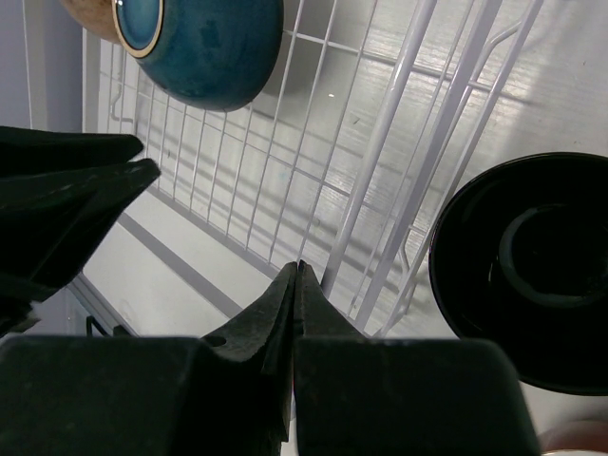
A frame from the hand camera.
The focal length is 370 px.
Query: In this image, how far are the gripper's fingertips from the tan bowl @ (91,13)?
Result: 29.3 cm
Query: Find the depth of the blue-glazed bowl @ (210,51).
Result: 23.1 cm
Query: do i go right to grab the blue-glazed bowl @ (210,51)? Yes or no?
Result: No
